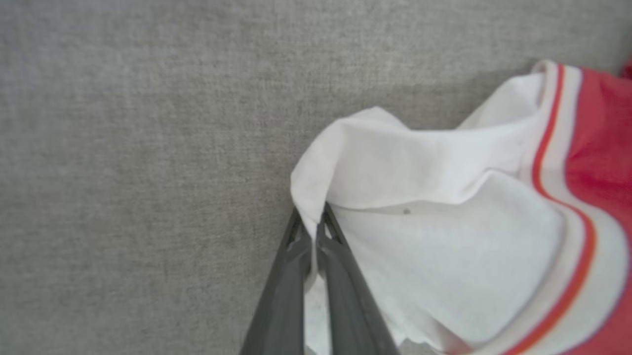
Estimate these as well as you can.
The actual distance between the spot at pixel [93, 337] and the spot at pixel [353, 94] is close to 13 centimetres.
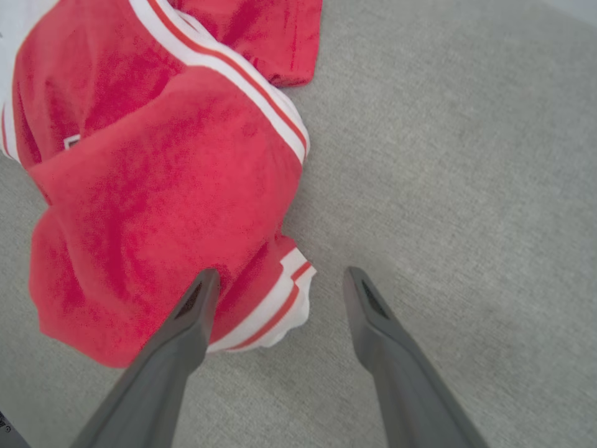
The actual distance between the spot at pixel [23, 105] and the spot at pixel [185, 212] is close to 12 centimetres.
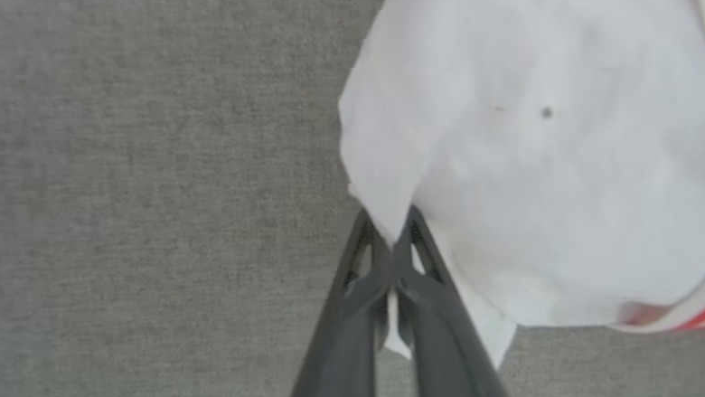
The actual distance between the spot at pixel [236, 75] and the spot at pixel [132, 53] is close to 3 centimetres.
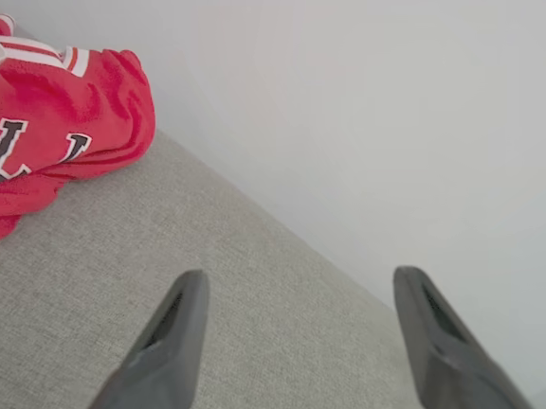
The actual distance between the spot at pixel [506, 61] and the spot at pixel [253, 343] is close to 43 centimetres.
